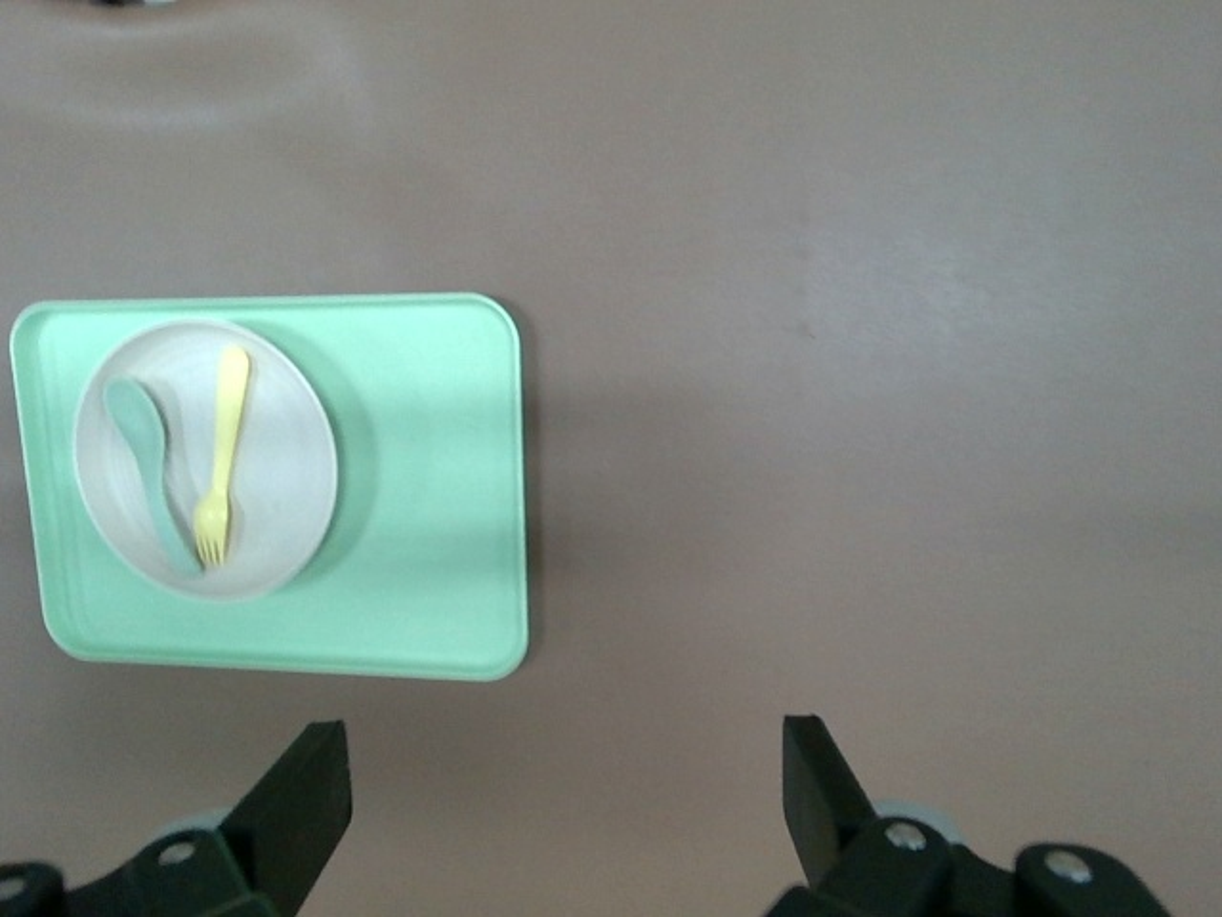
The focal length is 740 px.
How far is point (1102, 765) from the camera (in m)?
0.476
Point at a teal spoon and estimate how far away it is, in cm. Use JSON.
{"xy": [134, 411], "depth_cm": 51.6}
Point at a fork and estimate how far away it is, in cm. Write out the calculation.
Position in the image: (210, 526)
Opposite edges: (206, 566), (233, 346)
Span in pixels = √((233 − 206)² + (566 − 346)²) = 222 px
Actual span ≈ 16.0 cm
Distance = focal length × actual span ÷ span in pixels = 740 × 16.0 ÷ 222 = 53.3 cm
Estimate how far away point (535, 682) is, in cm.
52.2
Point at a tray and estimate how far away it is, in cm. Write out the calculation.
Position in the image: (409, 591)
Opposite edges: (265, 299), (273, 668)
Span in pixels = √((273 − 265)² + (668 − 299)²) = 369 px
Actual span ≈ 26.8 cm
Distance = focal length × actual span ÷ span in pixels = 740 × 26.8 ÷ 369 = 53.7 cm
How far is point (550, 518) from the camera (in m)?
0.504
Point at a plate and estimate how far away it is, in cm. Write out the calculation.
Position in the image: (287, 469)
Opposite edges: (206, 321), (206, 598)
Span in pixels = 598 − 321 = 277 px
Actual span ≈ 19.7 cm
Distance = focal length × actual span ÷ span in pixels = 740 × 19.7 ÷ 277 = 52.6 cm
